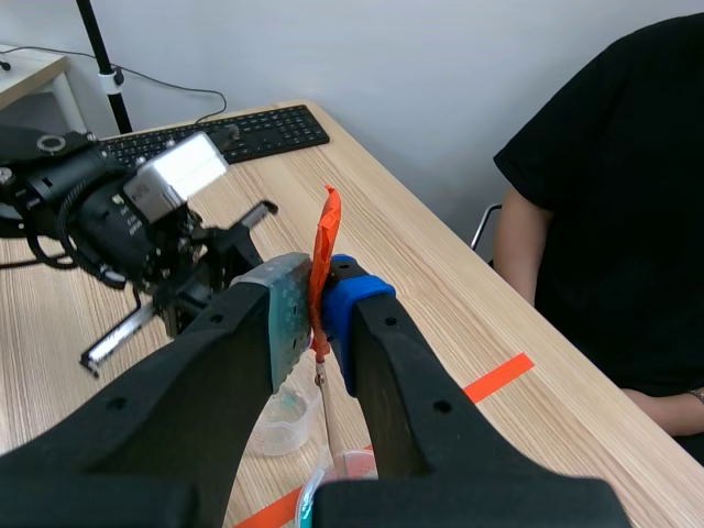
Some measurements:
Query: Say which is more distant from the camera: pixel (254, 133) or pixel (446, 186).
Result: pixel (446, 186)
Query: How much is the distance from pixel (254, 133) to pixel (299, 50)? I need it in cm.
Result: 20.0
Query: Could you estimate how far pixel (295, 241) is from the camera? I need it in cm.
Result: 60.3
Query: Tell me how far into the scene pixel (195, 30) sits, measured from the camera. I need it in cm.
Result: 81.7
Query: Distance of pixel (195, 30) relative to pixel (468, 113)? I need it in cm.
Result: 55.2
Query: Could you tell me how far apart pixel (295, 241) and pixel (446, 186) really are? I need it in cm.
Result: 48.7
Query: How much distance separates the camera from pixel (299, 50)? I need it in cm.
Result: 81.4
